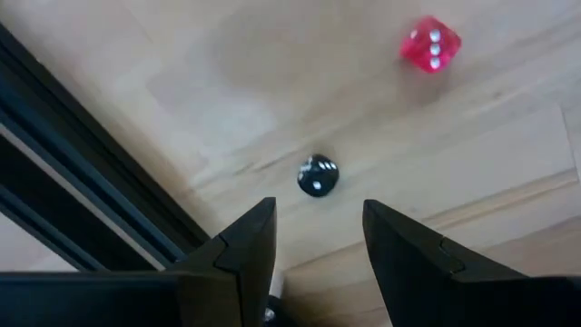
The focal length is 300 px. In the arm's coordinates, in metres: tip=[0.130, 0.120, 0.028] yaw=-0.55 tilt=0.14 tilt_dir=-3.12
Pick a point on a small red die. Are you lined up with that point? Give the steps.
Small red die: pixel (432, 44)
Spot straight below the gripper: (322, 180)
Gap right in the image: about 0.034 m
Gap up in the image: about 0.059 m
Image right, in the arm's axes = (cos(yaw), sin(yaw)) = (cos(-0.55), sin(-0.55)) = (0.853, -0.523)
Image up, in the arm's axes = (-sin(yaw), cos(yaw)) = (0.523, 0.853)
Move = gap right * image right + gap up * image up = 0.034 * (0.853, -0.523) + 0.059 * (0.523, 0.853) = (0.060, 0.033) m
Target = tip + move = (0.130, 0.120) + (0.060, 0.033) = (0.190, 0.153) m
Distance to move = sqrt(0.060^2 + 0.033^2) = 0.068 m
Lined up (within 0.02 m)? 0.068 >= 0.02, so no
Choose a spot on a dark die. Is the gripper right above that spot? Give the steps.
Dark die: pixel (320, 171)
Spot straight below the gripper: (322, 180)
Gap right in the image: about -0.001 m
Gap up in the image: about 0.005 m
Image right, in the arm's axes = (cos(yaw), sin(yaw)) = (cos(-0.55), sin(-0.55)) = (0.853, -0.523)
Image up, in the arm's axes = (-sin(yaw), cos(yaw)) = (0.523, 0.853)
Move = gap right * image right + gap up * image up = -0.001 * (0.853, -0.523) + 0.005 * (0.523, 0.853) = (0.002, 0.005) m
Target = tip + move = (0.130, 0.120) + (0.002, 0.005) = (0.132, 0.125) m
Distance to move = sqrt(0.002^2 + 0.005^2) = 0.005 m
Lined up (within 0.02 m)? 0.005 < 0.02, so yes
